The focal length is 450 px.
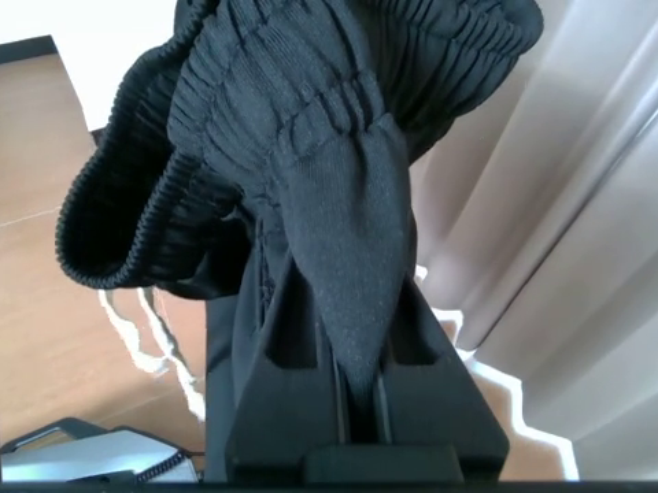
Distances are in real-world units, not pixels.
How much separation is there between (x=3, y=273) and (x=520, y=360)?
61.11 inches

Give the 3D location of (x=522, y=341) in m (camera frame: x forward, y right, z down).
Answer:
(1.146, 0.492, 0.243)

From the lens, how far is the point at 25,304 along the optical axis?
4.129 feet

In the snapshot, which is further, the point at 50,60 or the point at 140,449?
the point at 50,60

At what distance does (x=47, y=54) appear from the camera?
2039 mm

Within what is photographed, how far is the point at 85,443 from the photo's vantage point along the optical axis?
892 millimetres

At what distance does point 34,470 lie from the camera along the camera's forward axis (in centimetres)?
85.1

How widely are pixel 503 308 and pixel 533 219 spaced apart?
0.777 feet

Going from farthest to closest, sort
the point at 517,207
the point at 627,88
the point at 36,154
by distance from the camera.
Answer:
the point at 36,154
the point at 517,207
the point at 627,88

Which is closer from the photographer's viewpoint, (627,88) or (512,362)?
(627,88)

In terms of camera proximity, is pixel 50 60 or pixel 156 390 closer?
pixel 156 390

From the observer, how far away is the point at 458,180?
1.141 metres

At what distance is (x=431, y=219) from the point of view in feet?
4.253

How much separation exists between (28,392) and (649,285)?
143.6 centimetres

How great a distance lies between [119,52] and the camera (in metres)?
1.534

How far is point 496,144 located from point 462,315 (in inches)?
23.36

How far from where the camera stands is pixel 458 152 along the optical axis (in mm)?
1095

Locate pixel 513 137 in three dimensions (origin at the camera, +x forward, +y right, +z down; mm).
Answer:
(930, 379, -225)

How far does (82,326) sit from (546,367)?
127.6 centimetres

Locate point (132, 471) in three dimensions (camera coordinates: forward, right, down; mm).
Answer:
(837, -388, 445)

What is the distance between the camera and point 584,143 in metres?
0.848

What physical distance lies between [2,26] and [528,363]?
2.401 metres

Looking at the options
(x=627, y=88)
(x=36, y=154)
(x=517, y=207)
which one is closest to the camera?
(x=627, y=88)
